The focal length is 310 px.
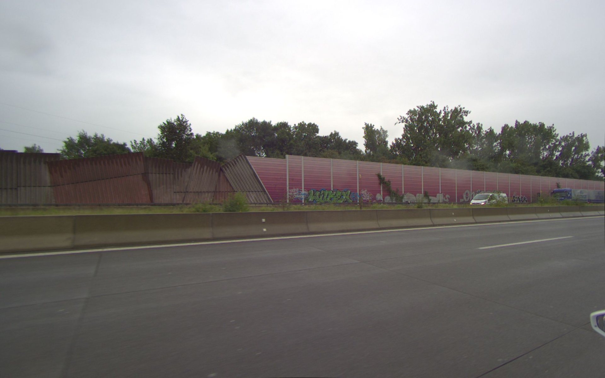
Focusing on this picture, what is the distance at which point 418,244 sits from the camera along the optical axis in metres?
8.92

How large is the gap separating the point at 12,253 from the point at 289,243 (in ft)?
20.9

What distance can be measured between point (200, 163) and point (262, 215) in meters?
21.8

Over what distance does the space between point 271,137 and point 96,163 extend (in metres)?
46.1

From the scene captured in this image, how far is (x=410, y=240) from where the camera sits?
954 centimetres

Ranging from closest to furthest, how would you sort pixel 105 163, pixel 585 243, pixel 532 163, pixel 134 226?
1. pixel 134 226
2. pixel 585 243
3. pixel 105 163
4. pixel 532 163

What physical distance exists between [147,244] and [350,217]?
7527mm

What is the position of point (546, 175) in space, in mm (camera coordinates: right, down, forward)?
(51548, -3259, 66190)

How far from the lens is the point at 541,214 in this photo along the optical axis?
21048 mm

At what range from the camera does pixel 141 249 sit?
7.78 metres

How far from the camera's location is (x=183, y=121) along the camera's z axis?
36650mm

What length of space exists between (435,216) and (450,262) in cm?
926

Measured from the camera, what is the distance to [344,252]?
777cm

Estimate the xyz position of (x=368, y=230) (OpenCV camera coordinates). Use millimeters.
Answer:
(2439, 1451, 11925)

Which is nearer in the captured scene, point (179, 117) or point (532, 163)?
point (179, 117)

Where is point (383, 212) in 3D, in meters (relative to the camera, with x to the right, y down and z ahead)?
(3.49, 0.91, 13.69)

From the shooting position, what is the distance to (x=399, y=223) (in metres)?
13.9

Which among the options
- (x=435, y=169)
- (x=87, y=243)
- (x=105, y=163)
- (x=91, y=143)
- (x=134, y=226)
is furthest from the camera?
(x=91, y=143)

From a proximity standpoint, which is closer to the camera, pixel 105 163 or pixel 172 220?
pixel 172 220

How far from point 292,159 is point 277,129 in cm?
3730

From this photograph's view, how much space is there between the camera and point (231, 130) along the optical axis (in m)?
68.0

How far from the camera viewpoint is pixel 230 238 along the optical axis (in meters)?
9.42

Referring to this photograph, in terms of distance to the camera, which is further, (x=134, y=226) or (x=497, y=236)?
(x=497, y=236)
